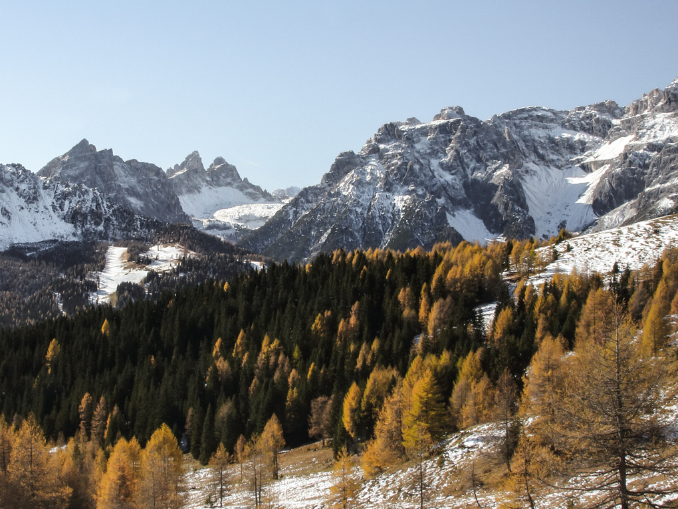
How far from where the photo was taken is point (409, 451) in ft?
174

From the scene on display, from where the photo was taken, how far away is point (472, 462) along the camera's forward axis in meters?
46.6

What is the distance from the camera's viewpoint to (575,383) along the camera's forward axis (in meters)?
23.8

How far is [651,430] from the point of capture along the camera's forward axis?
2296 cm

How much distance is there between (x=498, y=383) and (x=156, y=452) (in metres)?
35.0

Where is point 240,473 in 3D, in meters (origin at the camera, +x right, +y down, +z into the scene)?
(-10.80, 23.46, 64.84)

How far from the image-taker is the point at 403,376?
81.5m

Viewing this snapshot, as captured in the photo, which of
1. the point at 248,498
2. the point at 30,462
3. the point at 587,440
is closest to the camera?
the point at 587,440

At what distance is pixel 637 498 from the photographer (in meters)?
24.6

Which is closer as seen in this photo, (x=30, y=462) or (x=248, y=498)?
(x=30, y=462)

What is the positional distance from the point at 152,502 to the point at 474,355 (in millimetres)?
42499

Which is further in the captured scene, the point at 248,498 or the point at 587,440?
the point at 248,498

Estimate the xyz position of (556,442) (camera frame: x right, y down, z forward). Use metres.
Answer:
(7.43, 6.66, 23.17)

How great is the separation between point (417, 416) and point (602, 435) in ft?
107

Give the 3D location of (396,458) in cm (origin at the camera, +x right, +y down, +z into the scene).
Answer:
(456, 1758, 5415)

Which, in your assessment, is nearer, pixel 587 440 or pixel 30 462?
pixel 587 440

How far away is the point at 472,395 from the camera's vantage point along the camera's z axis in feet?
205

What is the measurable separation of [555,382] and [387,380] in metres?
28.6

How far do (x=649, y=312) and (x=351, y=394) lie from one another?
33.2m

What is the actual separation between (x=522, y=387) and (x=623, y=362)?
167 feet

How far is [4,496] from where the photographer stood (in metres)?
39.6

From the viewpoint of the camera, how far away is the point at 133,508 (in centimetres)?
4005

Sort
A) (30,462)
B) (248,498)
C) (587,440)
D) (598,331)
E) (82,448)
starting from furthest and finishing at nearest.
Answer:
(82,448)
(248,498)
(30,462)
(598,331)
(587,440)
